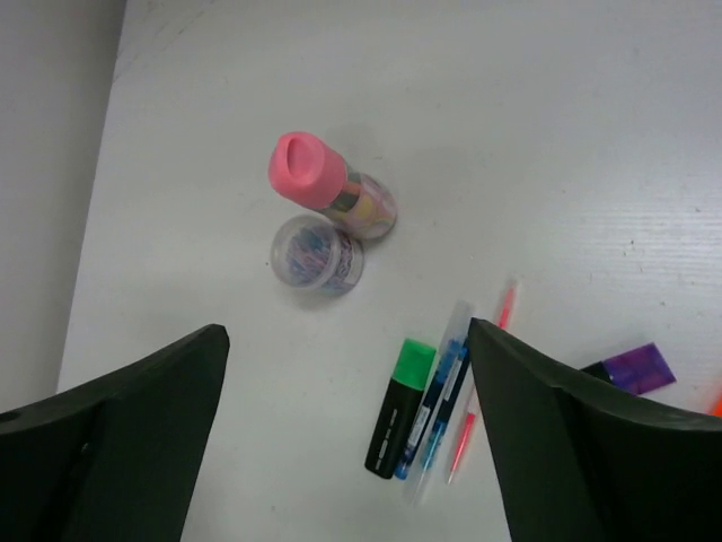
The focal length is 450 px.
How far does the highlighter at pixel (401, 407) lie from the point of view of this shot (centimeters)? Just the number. 32.9
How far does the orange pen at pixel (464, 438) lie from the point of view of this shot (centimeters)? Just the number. 31.4
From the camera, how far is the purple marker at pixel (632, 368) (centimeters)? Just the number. 27.0
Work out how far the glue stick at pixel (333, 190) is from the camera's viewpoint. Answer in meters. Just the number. 0.282
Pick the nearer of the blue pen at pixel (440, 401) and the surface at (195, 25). blue pen at pixel (440, 401)
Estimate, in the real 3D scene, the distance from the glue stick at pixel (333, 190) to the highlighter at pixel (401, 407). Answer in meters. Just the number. 0.165
